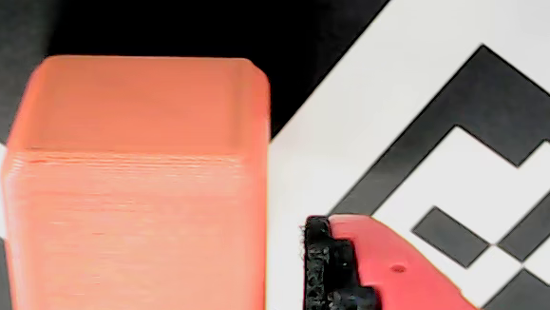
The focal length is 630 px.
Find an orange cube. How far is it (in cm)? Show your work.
Position in the image: (133, 173)
Endpoints: (5, 215), (265, 216)
Size in pixels = √((265 - 5)² + (216 - 215)²) = 260 px
True size ≈ 3.7 cm
Depth = focal length · true size / size in pixels = 630 · 3.7 / 260 = 9.0 cm
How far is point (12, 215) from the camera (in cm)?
8.6
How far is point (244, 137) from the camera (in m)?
0.09
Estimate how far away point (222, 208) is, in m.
0.09
